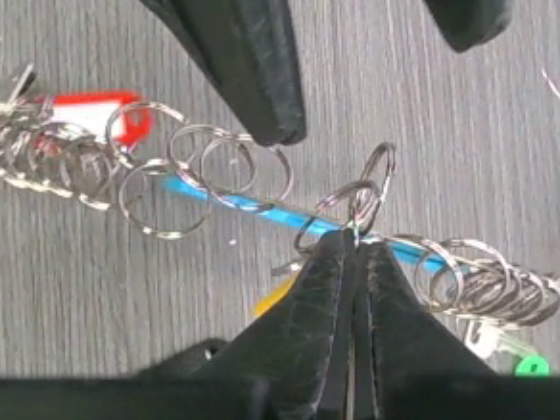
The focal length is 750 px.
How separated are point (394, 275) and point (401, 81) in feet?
0.868

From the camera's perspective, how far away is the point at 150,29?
1.026 feet

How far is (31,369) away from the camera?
0.953 ft

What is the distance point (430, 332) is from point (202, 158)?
0.750ft

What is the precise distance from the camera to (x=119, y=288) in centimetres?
30.5

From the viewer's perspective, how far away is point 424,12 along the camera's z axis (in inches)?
14.78

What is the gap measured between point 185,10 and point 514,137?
0.311 m

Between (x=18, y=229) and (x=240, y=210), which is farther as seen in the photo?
(x=240, y=210)

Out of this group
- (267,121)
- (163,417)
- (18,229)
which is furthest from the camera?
(18,229)

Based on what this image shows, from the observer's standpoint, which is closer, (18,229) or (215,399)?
(215,399)

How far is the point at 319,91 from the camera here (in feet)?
1.138

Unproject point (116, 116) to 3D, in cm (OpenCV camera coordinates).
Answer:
(-6.2, -3.7, 29.6)

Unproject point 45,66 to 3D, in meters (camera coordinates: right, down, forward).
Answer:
(-0.089, -0.055, 0.294)

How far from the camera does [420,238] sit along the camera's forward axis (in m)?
0.356

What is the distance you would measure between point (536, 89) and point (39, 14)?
0.263 meters

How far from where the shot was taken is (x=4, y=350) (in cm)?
28.6

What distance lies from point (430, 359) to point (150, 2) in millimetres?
80

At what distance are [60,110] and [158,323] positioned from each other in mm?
92

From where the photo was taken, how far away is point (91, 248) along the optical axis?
300 mm

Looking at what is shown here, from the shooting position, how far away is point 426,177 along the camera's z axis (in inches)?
14.68

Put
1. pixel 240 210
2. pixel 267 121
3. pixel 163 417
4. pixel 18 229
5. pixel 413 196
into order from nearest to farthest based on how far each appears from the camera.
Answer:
pixel 163 417, pixel 267 121, pixel 18 229, pixel 240 210, pixel 413 196

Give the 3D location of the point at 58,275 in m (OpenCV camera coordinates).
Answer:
(-0.082, 0.024, 0.295)
